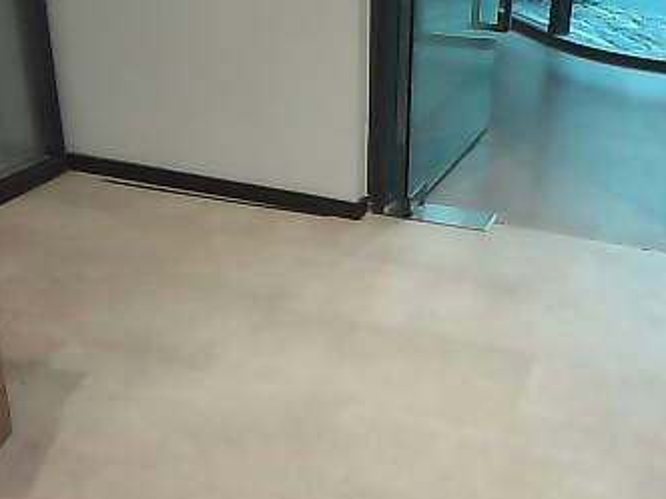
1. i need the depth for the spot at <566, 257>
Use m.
It's about 2.407 metres away.
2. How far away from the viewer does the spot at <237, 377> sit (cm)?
Roughly 186.4 centimetres.
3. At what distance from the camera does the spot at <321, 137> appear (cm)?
It's about 260.8 centimetres away.
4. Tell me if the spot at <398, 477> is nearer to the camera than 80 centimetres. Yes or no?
no
